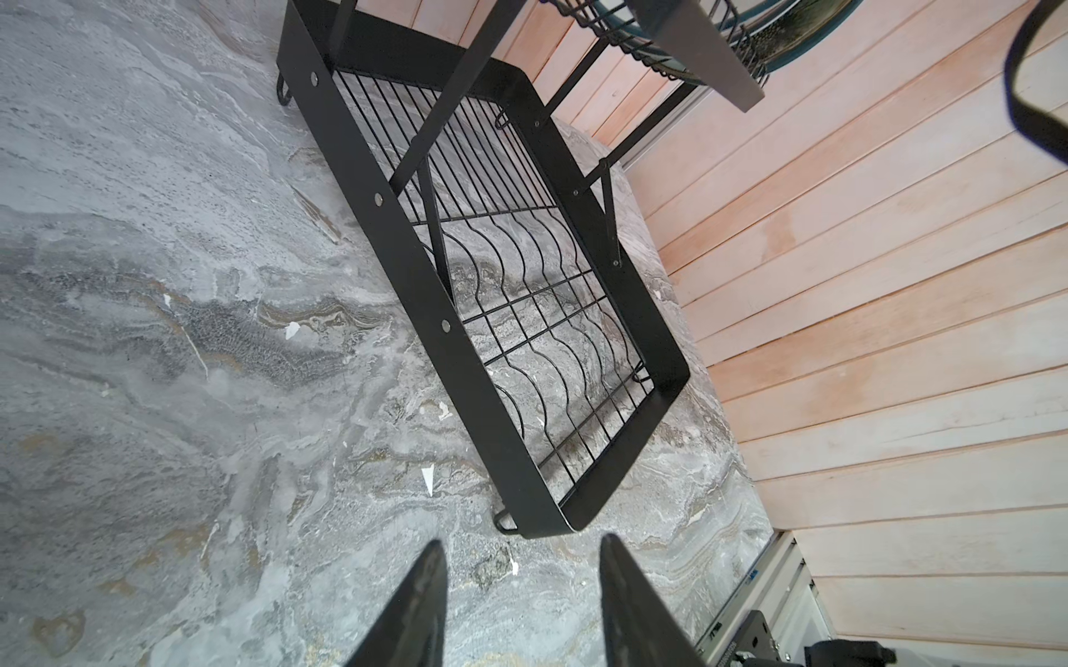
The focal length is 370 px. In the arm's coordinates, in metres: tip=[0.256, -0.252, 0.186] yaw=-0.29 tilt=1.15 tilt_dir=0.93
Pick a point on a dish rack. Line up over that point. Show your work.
Dish rack: at (461, 358)
Spot straight below the gripper: (330, 582)
Gap right in the picture: about 0.036 m
Gap up in the picture: about 0.119 m
Picture right, in the arm's axes = (cos(yaw), sin(yaw)) = (cos(-0.29), sin(-0.29)) = (0.958, -0.286)
Picture up, in the arm's axes = (-sin(yaw), cos(yaw)) = (0.286, 0.958)
Move = gap right * picture right + gap up * picture up = 0.036 * (0.958, -0.286) + 0.119 * (0.286, 0.958) = (0.069, 0.104) m
New position = tip + move = (0.256, -0.252) + (0.069, 0.104) = (0.325, -0.148) m
Distance to move = sqrt(0.069^2 + 0.104^2) = 0.125 m
Already lined up (within 0.02 m)? 0.125 >= 0.02, so no
